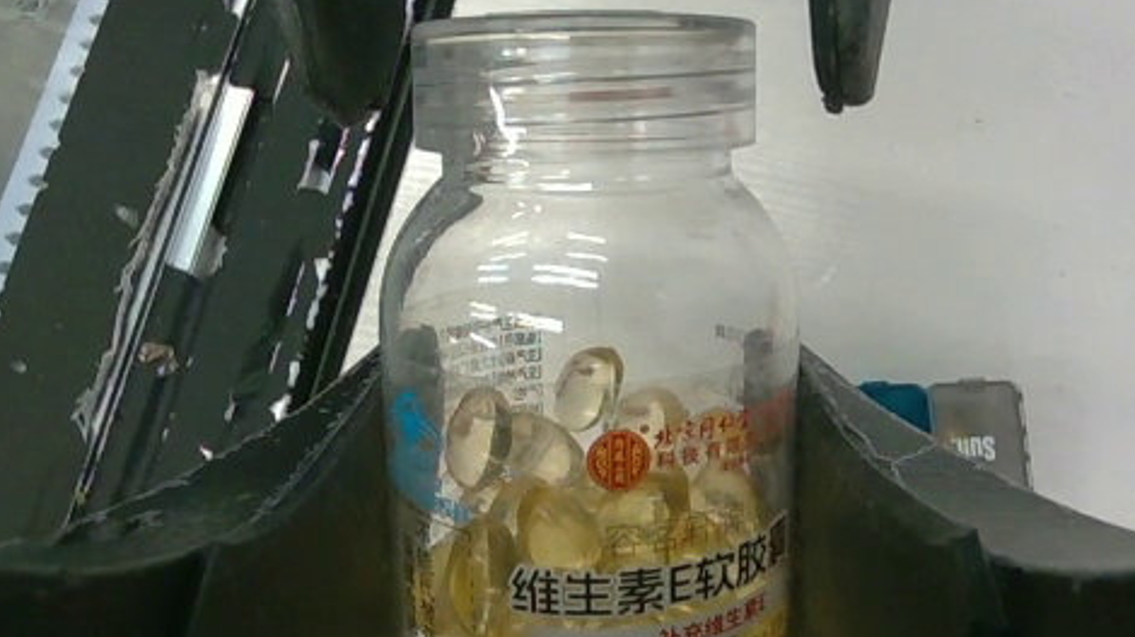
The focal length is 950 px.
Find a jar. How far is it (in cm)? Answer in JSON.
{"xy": [590, 305], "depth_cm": 9.3}
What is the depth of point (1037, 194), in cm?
31.6
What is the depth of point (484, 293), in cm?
9.6
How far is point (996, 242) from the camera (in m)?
0.313
